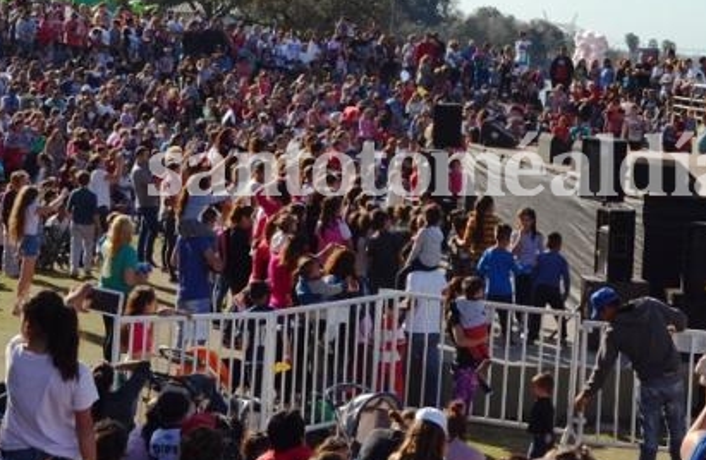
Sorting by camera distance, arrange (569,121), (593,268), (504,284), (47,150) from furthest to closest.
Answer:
(569,121)
(47,150)
(593,268)
(504,284)

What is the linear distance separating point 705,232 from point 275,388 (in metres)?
5.30

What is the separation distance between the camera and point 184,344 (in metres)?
10.5

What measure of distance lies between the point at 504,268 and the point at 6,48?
19.1m

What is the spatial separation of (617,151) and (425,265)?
468 cm

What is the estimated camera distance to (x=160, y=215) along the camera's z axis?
19167 mm

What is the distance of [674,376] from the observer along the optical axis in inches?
422

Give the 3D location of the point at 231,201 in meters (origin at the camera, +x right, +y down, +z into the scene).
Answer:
(-1.25, -0.29, 16.52)

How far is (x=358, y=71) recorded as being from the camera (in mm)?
36402

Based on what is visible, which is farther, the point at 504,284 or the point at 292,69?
the point at 292,69

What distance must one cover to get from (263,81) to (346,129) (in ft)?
19.3

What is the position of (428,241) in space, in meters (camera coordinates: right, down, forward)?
(0.61, 0.09, 12.95)

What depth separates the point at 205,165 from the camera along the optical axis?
1804 cm

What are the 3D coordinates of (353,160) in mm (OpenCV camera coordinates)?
(0, -952, 21967)

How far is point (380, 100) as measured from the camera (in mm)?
31114

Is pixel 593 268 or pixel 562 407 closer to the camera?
pixel 562 407

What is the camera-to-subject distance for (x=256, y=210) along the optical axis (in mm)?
16148

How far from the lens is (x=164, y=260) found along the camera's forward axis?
19423 millimetres

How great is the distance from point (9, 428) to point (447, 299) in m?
5.49

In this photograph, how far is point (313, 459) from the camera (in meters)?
6.61

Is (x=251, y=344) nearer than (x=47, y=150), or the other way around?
(x=251, y=344)

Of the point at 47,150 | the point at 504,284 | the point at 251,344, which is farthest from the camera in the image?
the point at 47,150

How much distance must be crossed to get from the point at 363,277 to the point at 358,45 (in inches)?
907
